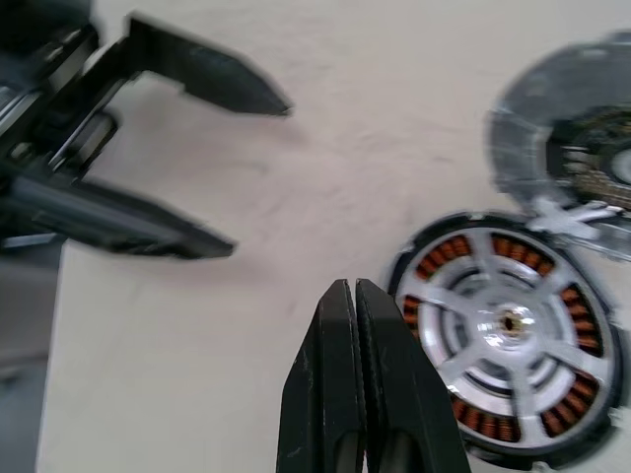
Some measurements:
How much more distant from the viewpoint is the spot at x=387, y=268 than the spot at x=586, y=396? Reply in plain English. Just about 0.043 m.
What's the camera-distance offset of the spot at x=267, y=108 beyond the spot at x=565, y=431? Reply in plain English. 0.053 m behind.
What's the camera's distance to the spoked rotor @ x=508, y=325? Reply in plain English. Roughly 0.141 m.
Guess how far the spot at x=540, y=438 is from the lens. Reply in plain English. 0.125 m or so.
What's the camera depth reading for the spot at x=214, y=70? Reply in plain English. About 0.174 m.
